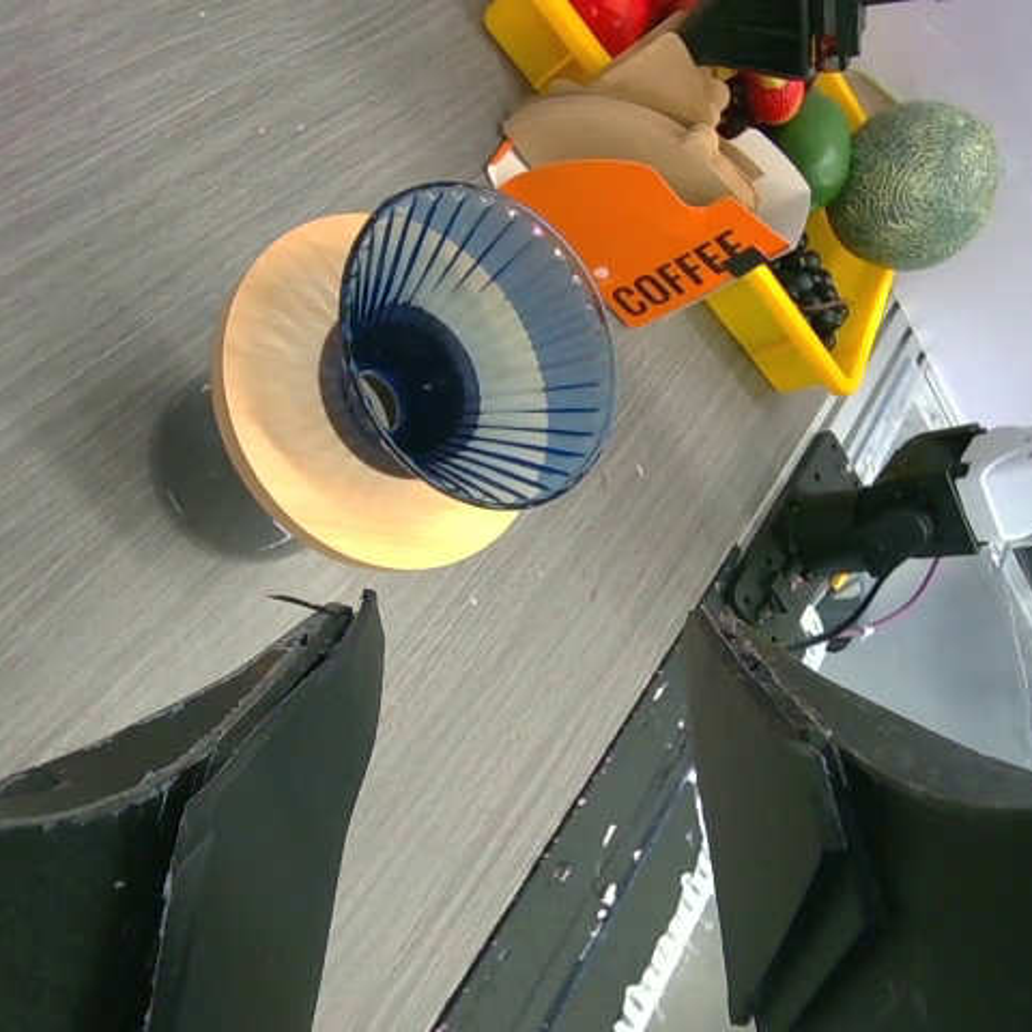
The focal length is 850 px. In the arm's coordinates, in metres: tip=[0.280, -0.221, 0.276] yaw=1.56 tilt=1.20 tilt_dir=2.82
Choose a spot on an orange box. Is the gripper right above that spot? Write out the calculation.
Orange box: pixel (656, 226)
Going straight down, the gripper lands at: (150, 671)
Offset right in the image ≈ 0.229 m
Offset up in the image ≈ 0.252 m
Image right, in the arm's axes = (cos(yaw), sin(yaw)) = (cos(1.56), sin(1.56)) = (0.011, 1.000)
Image up, in the arm's axes = (-sin(yaw), cos(yaw)) = (-1.000, 0.011)
Move = offset right × image right + offset up × image up = 0.229 × (0.011, 1.000) + 0.252 × (-1.000, 0.011) = (-0.249, 0.232) m
Target = tip + move = (0.280, -0.221) + (-0.249, 0.232) = (0.031, 0.011) m
Distance to move = √((-0.249)² + 0.232²) = 0.340 m
Lined up (within 0.02 m)? 0.340 ≥ 0.02, so no
